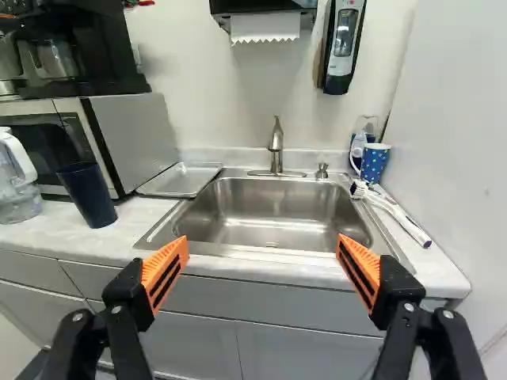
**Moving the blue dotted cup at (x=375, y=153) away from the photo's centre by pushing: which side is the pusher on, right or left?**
left

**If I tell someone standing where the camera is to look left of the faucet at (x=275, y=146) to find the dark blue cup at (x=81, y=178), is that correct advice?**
yes

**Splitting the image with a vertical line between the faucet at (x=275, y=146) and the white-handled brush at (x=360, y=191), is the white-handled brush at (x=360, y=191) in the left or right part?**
right

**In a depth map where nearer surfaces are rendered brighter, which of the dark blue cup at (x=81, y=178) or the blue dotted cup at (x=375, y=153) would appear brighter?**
the dark blue cup

